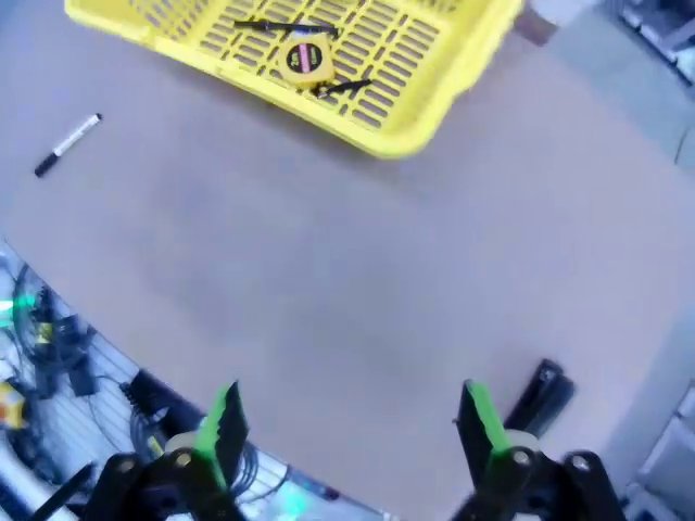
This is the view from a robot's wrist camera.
From the camera, how far is the spot at column 456, row 299? No need to be exact.
413 mm
What's the depth of the round yellow tape measure seen at column 305, row 62 in this frame? No need to be exact.
376 mm
Which is farther away in this picture, the spot at column 415, row 147 or the spot at column 310, row 202?
The spot at column 310, row 202
What's the straight distance from the thin black pen seen at column 285, row 26 over to the round yellow tape measure seen at column 305, row 62? No need to be exact.
64 mm
What is the depth value of the spot at column 408, row 321? No need to be exact.
417 mm
